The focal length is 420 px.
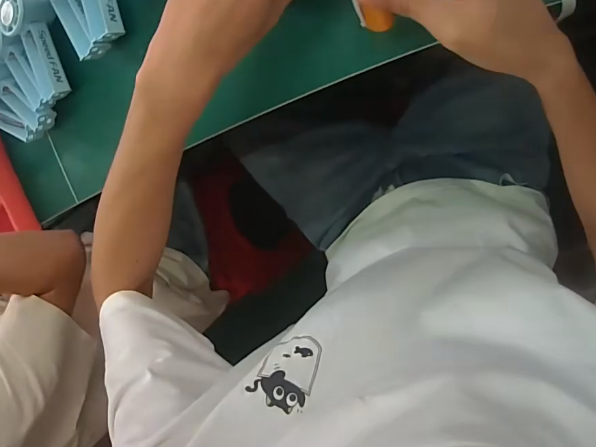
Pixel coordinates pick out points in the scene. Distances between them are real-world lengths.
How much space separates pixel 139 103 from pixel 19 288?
285 millimetres

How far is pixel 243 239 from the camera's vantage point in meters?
0.875

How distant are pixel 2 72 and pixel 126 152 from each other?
0.315 m

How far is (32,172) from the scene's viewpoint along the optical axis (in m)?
0.529

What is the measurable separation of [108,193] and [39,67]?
0.744 ft

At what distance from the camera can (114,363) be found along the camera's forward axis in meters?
0.307

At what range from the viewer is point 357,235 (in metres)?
0.535

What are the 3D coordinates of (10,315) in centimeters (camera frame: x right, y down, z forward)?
(-32.9, 11.0, 39.6)

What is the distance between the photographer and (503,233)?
0.458 m

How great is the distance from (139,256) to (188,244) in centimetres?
38.9

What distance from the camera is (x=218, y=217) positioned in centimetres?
89.4

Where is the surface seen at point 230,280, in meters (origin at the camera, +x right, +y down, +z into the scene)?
(-0.136, 0.116, 0.843)

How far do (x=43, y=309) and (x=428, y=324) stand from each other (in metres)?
0.396

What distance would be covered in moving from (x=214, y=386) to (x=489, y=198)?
1.285 ft

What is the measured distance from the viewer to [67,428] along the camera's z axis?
0.426 meters

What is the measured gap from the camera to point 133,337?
31.6 centimetres

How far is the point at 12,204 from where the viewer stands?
20.87 inches

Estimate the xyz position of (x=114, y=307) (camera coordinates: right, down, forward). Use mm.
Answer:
(-161, 76, 341)
